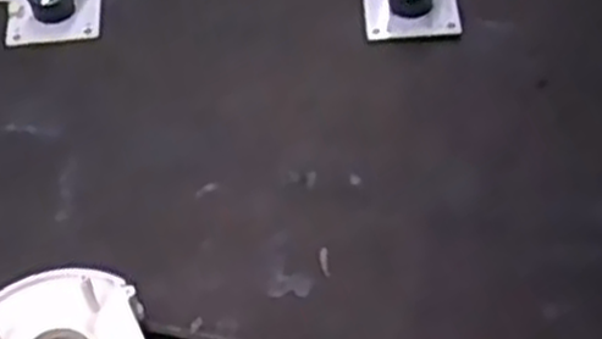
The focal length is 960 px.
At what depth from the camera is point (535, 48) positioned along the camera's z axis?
441mm

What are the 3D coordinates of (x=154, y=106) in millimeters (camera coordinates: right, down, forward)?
(-64, -27, 418)

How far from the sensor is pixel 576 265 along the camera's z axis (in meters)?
0.363

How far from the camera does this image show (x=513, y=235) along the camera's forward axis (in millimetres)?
372

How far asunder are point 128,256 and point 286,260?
6.0 centimetres

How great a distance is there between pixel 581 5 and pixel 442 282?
17.3 centimetres

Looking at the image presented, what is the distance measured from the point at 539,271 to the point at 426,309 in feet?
0.149

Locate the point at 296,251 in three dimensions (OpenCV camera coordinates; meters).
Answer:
(-0.002, 0.031, 0.363)

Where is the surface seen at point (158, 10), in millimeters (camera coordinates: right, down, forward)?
(-69, -77, 462)

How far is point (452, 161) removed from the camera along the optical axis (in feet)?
1.296

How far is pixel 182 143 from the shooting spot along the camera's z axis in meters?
0.404

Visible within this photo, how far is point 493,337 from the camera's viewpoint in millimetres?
345

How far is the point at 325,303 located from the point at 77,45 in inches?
7.29

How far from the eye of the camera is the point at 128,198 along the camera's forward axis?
38.3cm

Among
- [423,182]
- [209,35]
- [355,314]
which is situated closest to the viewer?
[355,314]

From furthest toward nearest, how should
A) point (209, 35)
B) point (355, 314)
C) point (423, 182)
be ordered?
point (209, 35), point (423, 182), point (355, 314)

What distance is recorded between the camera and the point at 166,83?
428 millimetres

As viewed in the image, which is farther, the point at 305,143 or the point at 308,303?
the point at 305,143

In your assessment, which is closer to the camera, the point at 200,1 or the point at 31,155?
the point at 31,155

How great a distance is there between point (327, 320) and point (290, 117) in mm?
102

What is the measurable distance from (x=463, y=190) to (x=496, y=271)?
0.039m

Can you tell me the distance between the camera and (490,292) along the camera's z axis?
1.174 ft

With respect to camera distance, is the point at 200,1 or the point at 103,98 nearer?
the point at 103,98
